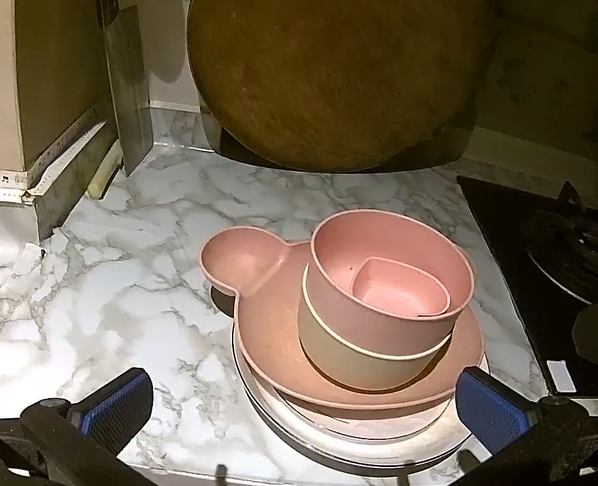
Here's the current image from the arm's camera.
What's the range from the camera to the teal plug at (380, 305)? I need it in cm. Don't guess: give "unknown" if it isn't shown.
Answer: unknown
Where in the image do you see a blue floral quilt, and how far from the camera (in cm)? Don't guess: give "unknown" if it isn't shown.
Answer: unknown
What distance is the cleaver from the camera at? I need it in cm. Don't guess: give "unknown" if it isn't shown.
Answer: 50.4
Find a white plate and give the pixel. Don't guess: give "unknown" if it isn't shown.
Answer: (373, 444)
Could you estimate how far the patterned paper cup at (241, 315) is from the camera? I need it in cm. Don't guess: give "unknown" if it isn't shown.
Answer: unknown
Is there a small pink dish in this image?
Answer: Yes.
